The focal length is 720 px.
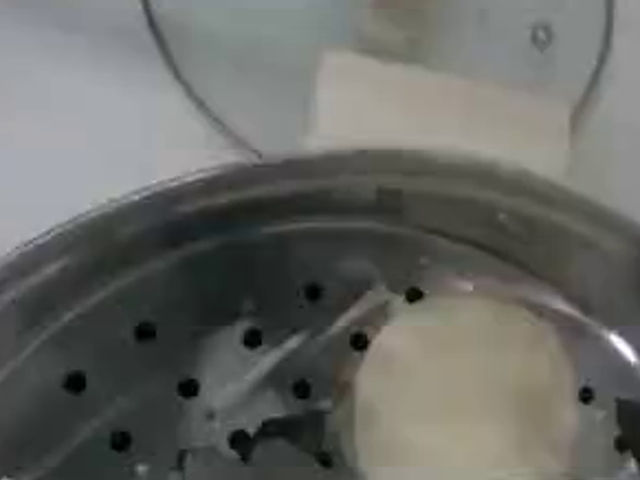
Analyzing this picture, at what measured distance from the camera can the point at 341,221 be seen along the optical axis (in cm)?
23.5

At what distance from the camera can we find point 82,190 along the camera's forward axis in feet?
1.28

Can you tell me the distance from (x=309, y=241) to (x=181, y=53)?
204mm

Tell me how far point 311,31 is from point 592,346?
10.37 inches

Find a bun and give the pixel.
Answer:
(449, 395)

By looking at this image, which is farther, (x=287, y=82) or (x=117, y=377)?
(x=287, y=82)

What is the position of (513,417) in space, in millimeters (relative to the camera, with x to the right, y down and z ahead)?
(53, 48, 190)

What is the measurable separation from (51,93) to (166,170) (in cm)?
6.9

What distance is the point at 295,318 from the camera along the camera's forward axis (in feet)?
0.80

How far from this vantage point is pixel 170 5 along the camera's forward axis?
1.346 ft

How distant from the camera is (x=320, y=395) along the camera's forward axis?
24.1 centimetres

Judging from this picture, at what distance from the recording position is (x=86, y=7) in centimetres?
40.7

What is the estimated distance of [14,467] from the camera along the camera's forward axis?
0.23 meters

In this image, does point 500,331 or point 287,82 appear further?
point 287,82

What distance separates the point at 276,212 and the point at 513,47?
263 millimetres

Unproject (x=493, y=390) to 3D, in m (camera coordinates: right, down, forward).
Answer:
(0.048, 0.042, 0.193)

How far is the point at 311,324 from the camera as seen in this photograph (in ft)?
0.80

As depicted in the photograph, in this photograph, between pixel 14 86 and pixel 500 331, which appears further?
pixel 14 86
